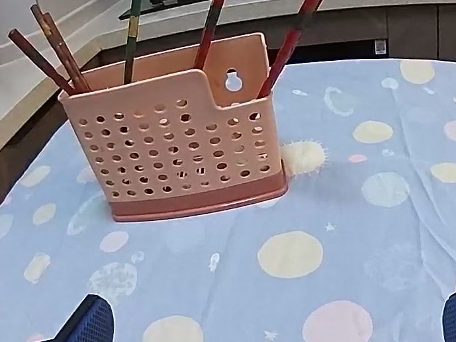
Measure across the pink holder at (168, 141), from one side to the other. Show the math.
True span: about 15.9 cm
Edges: (158, 52), (192, 214)
Span in pixels = sqrt((192 - 158)^2 + (214 - 52)^2) = 166 px
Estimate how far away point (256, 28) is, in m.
0.862
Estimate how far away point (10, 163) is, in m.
0.592
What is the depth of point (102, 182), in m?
0.376
